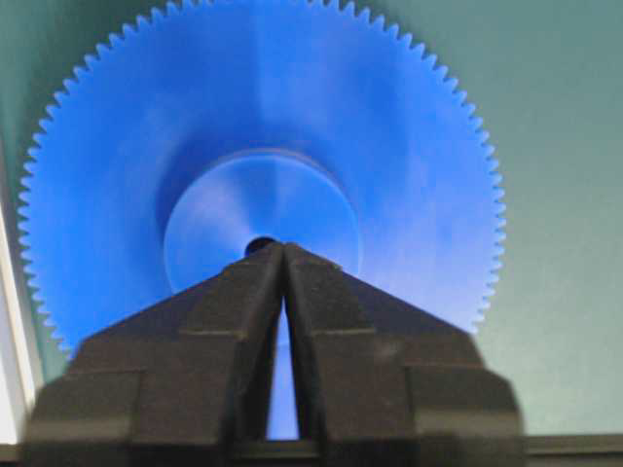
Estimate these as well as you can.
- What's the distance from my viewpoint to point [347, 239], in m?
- 0.207 m
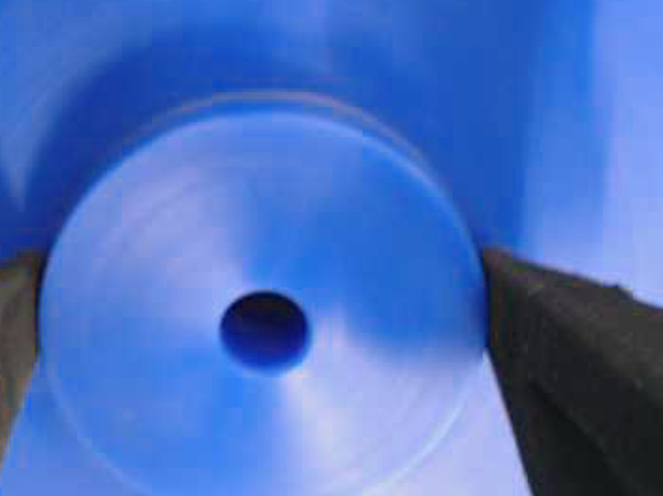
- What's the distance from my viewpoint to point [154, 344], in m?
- 0.178 m
